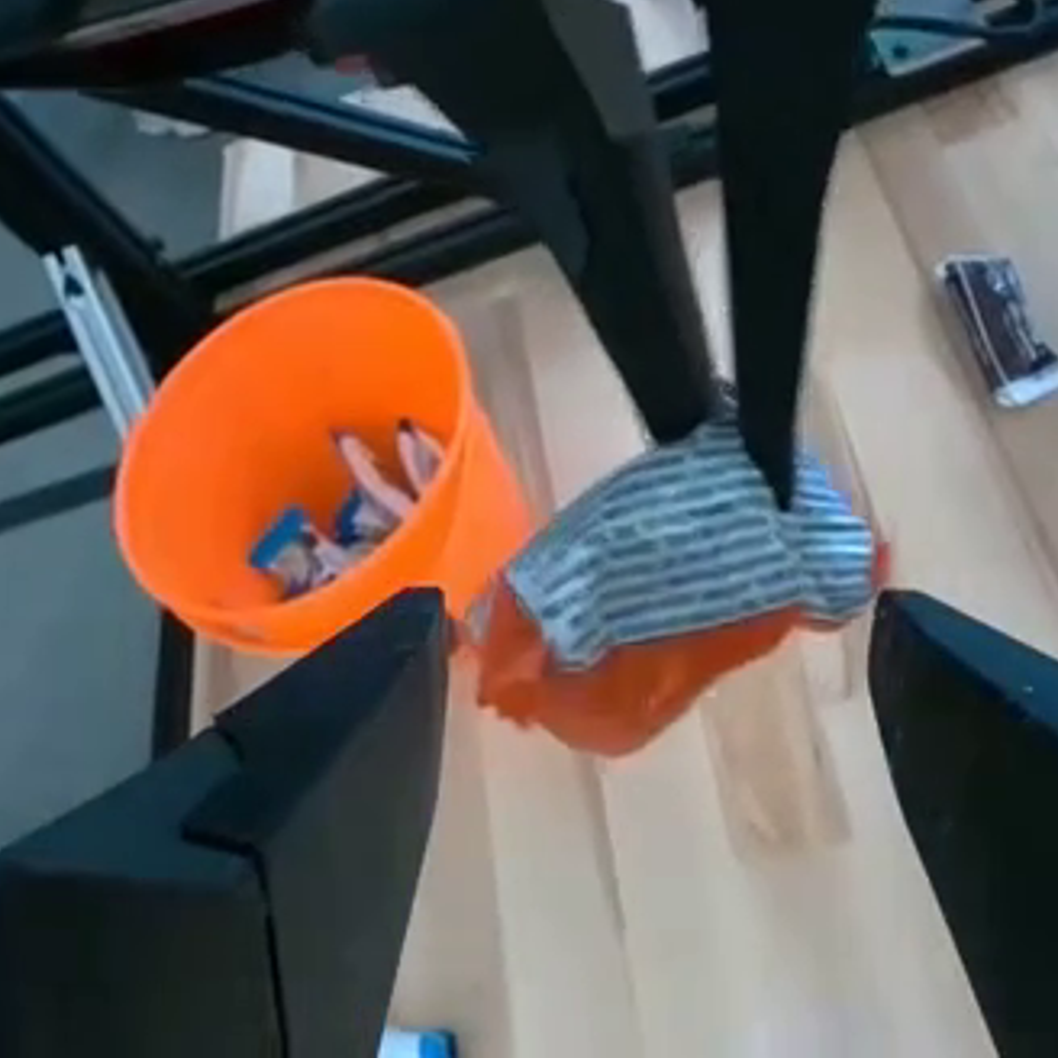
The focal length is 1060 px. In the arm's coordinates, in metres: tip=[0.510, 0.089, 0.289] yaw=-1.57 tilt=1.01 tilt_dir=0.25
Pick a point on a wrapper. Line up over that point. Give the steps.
Wrapper: at (678, 578)
Spot straight below the gripper: (729, 705)
Error right in the image: about -0.002 m
Error up in the image: about 0.012 m
Image right, in the arm's axes = (cos(yaw), sin(yaw)) = (cos(-1.57), sin(-1.57)) = (0.001, -1.000)
Image up, in the arm's axes = (-sin(yaw), cos(yaw)) = (1.000, 0.001)
Move = error right * image right + error up * image up = -0.002 * (0.001, -1.000) + 0.012 * (1.000, 0.001) = (0.012, 0.002) m
Goal = tip + move = (0.510, 0.089) + (0.012, 0.002) = (0.522, 0.091) m
Distance to move = sqrt(0.012^2 + 0.002^2) = 0.012 m
Already lined up (within 0.02 m)? 0.012 < 0.02, so yes
